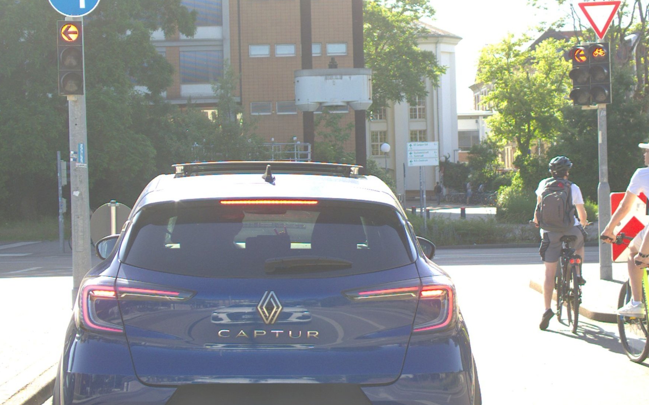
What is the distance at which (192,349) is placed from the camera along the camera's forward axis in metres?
4.89

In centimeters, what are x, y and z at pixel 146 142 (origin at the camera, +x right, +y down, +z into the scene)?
(-761, -253, 5375)

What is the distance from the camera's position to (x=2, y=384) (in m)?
8.76

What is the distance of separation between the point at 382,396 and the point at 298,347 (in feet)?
1.23

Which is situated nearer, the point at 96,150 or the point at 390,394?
the point at 390,394

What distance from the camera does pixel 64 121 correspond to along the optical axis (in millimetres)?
51224

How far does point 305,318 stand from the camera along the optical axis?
4855 mm

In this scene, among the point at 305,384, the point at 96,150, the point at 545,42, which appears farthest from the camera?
the point at 545,42

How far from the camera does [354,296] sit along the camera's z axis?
4.94m

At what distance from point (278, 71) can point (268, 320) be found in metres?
75.2

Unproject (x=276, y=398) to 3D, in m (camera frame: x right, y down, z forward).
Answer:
(-0.18, 0.75, 4.82)

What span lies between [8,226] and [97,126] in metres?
5.49

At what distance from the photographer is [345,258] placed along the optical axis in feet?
16.3

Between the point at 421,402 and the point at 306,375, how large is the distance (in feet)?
1.52

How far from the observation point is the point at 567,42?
7336cm

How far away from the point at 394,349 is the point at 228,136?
36.4m

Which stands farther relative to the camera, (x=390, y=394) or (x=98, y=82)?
(x=98, y=82)

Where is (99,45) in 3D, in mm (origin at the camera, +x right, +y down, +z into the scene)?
(-9675, -6687, 54012)

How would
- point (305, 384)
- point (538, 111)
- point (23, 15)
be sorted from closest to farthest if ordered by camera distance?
1. point (305, 384)
2. point (23, 15)
3. point (538, 111)

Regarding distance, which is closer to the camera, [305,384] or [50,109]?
[305,384]

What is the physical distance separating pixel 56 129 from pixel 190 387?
4775 cm

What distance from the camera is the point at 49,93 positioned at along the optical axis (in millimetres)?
52385

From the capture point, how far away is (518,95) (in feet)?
249
